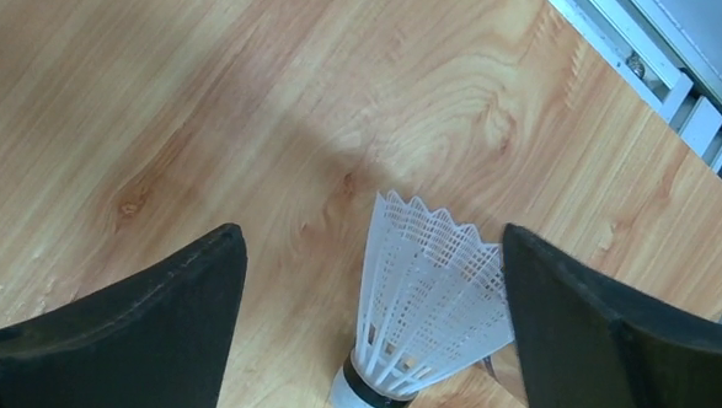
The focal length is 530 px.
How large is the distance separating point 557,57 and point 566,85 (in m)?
0.012

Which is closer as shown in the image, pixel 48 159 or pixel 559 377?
pixel 559 377

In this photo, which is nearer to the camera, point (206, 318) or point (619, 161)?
point (206, 318)

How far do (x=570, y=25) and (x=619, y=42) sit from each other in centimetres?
4.9

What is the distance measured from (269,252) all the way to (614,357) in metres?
0.123

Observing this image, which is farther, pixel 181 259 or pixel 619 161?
pixel 619 161

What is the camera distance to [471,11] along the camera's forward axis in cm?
18.8

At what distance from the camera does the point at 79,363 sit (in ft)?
0.230

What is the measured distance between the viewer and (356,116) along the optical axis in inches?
7.14

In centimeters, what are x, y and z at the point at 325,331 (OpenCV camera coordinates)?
(-1.3, 4.5, 19.2)

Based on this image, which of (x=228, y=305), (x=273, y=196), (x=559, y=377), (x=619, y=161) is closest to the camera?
(x=559, y=377)

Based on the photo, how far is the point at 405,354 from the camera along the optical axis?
16.3 cm

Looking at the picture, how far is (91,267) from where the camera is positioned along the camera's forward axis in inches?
6.45

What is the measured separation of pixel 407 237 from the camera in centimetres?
16.2

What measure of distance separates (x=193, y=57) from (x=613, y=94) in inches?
6.51

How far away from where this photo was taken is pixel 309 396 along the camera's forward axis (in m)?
0.195

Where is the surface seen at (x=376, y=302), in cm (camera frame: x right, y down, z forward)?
(0.5, 3.0, 16.5)

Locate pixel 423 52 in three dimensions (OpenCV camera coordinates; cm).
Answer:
(2.2, -5.4, 18.5)

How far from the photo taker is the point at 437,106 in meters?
0.190

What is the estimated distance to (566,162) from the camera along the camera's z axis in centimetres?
21.3

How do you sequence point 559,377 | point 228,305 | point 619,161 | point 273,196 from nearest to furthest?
point 559,377
point 228,305
point 273,196
point 619,161
